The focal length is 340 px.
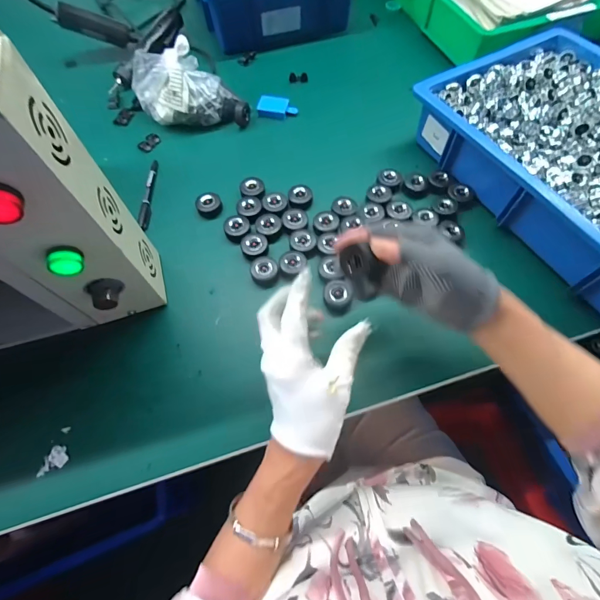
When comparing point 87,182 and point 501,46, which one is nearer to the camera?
point 87,182

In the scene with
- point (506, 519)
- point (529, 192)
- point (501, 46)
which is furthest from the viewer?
point (501, 46)

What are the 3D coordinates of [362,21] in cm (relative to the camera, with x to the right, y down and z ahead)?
(13.4, -60.0, 71.5)

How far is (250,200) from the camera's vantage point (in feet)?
1.635

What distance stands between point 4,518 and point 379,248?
44.3 centimetres

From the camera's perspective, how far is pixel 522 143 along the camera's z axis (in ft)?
1.563

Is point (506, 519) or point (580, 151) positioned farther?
point (580, 151)

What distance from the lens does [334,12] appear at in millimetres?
671

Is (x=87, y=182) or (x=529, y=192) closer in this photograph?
(x=87, y=182)

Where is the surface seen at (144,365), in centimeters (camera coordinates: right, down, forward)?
(-18.7, 7.8, 41.6)

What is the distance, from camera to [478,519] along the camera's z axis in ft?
1.041

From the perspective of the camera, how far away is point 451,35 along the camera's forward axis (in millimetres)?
628

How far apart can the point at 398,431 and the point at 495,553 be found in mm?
253

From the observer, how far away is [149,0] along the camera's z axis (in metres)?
0.739

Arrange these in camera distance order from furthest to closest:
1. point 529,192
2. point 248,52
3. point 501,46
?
point 248,52 > point 501,46 > point 529,192

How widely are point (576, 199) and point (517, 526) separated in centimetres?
38.4

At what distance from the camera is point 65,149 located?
275mm

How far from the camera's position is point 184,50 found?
0.529 metres

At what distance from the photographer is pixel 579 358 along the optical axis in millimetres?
319

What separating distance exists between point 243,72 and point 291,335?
1.969 feet

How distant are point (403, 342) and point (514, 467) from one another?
397mm

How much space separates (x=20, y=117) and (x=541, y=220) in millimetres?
522

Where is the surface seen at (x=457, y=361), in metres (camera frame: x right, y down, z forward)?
(0.189, 0.073, 0.410)
